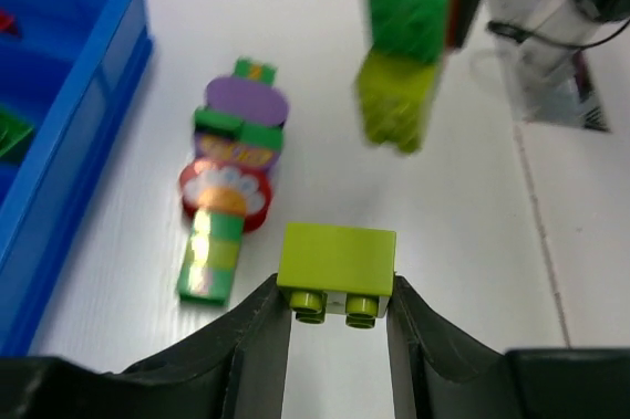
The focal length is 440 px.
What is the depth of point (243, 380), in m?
0.08
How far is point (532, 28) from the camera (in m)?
0.46
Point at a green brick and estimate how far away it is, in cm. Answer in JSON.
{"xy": [410, 8], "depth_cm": 16.0}
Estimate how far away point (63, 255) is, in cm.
27.7
